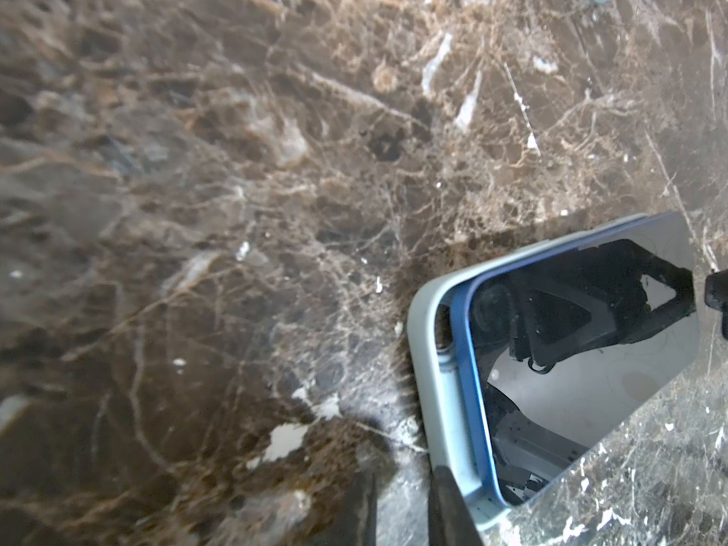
finger alignment to the pale grey-blue phone case near (428, 366)	right by 0 inches, then up by 1 inch
the pale grey-blue phone case near (428, 366) camera range	4 inches
